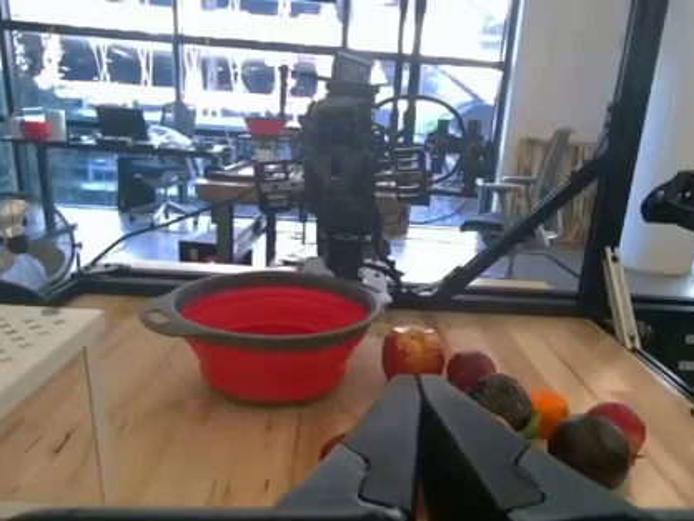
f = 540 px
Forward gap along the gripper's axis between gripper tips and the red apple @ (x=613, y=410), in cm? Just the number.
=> 29.2
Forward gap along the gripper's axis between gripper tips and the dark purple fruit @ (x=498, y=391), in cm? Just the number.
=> 28.9
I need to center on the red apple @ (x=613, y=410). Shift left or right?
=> right
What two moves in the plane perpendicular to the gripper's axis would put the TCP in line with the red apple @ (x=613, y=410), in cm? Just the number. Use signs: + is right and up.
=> [+18.6, -17.8]
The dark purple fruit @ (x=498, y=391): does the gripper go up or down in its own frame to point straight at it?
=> down
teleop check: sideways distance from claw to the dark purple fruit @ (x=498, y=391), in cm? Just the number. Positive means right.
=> +8.8
